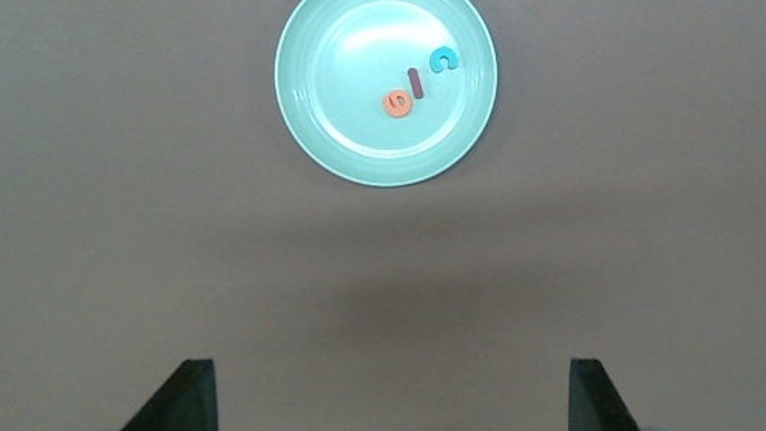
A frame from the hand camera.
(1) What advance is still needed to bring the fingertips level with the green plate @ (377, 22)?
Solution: 39.5 centimetres
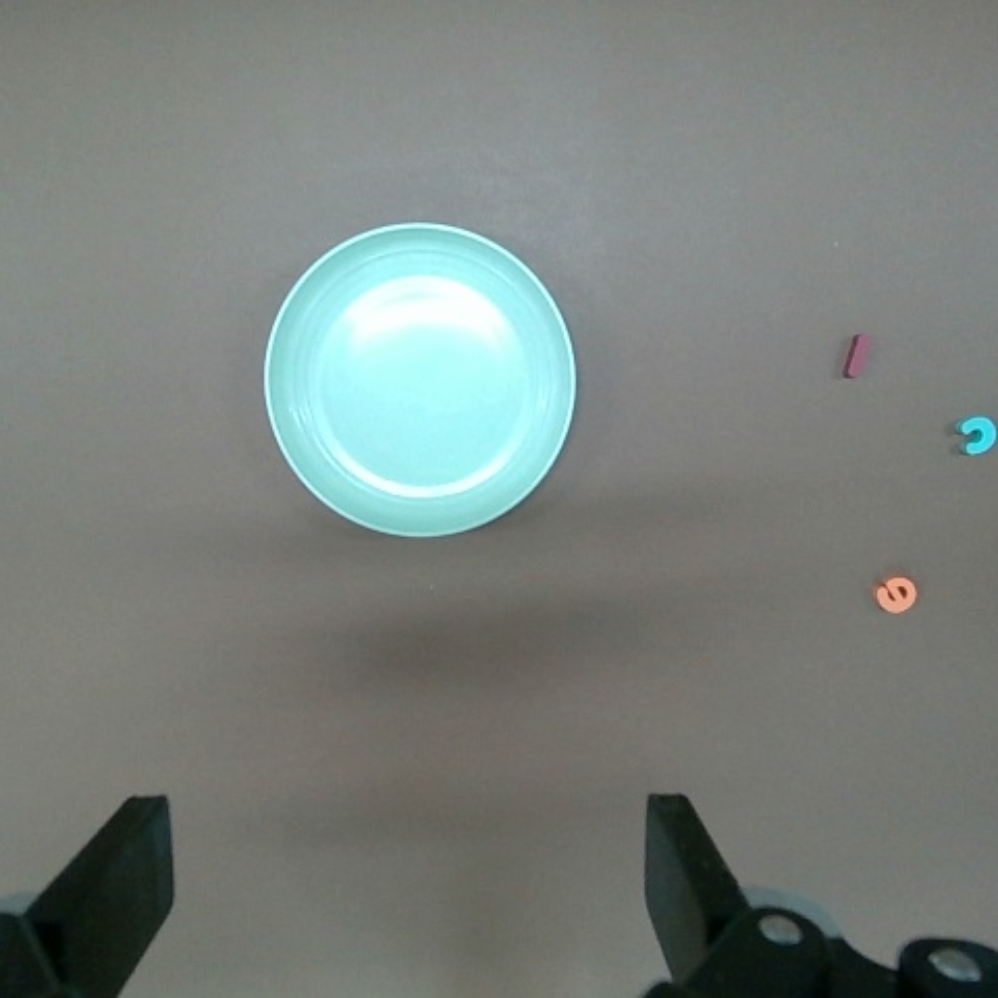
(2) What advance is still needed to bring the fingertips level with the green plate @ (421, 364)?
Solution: 37.6 centimetres
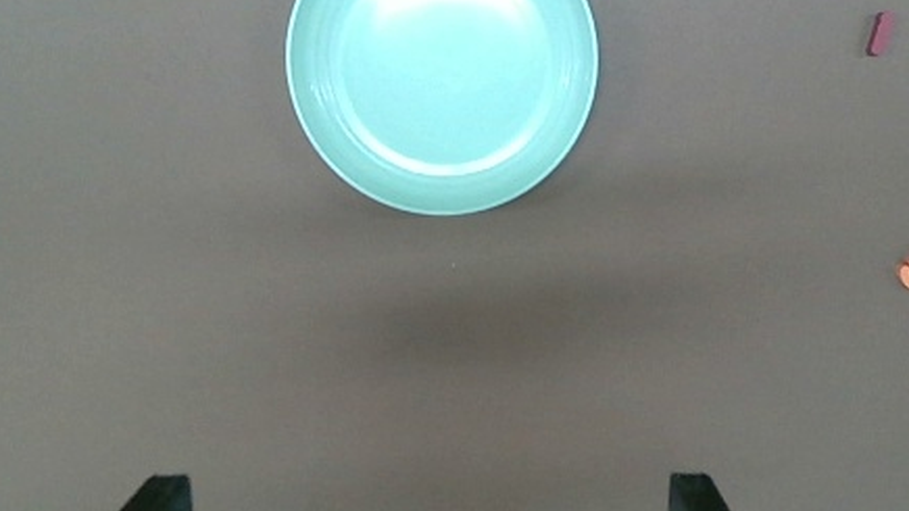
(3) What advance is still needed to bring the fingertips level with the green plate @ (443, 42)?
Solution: 37.5 centimetres
